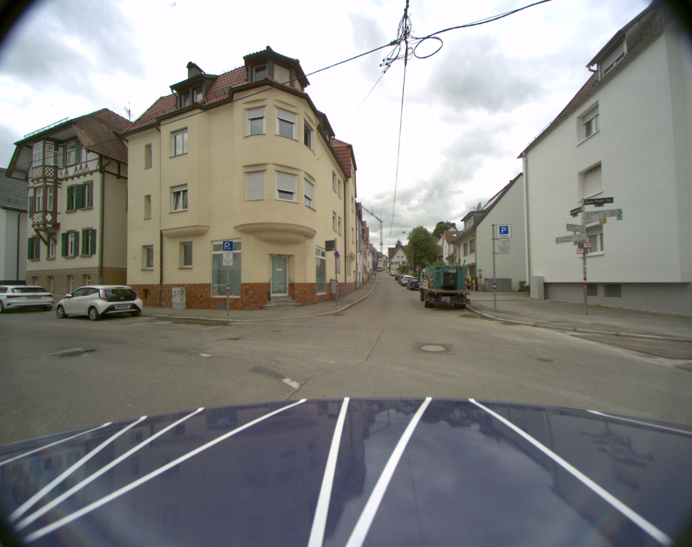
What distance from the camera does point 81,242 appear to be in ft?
54.2

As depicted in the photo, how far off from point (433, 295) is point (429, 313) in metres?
1.23

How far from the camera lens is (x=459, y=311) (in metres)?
12.6

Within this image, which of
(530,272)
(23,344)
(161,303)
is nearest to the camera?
(23,344)

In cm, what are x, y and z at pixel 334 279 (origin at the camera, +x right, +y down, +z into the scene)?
(-91, 25, 1781)

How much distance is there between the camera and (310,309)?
12.3 m

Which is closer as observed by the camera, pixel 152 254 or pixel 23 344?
pixel 23 344

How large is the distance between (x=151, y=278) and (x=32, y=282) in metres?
13.6

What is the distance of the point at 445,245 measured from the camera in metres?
39.1

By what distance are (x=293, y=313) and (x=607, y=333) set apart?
1093 centimetres

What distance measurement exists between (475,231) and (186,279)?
80.5ft

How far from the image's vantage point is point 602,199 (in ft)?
34.5

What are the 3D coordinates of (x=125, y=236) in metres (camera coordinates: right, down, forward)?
(-15.75, -2.81, 17.24)

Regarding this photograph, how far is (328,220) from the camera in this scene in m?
16.5

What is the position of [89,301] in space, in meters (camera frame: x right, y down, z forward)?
(-10.58, 1.03, 9.98)

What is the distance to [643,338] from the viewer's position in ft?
21.0

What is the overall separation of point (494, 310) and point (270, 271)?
38.1 ft

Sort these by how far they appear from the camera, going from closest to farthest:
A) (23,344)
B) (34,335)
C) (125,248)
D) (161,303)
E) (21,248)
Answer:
(23,344), (34,335), (161,303), (125,248), (21,248)

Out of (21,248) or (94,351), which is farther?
(21,248)

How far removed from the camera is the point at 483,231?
23.9 m

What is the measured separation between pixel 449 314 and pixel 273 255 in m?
9.24

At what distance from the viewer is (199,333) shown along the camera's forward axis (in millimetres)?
8039
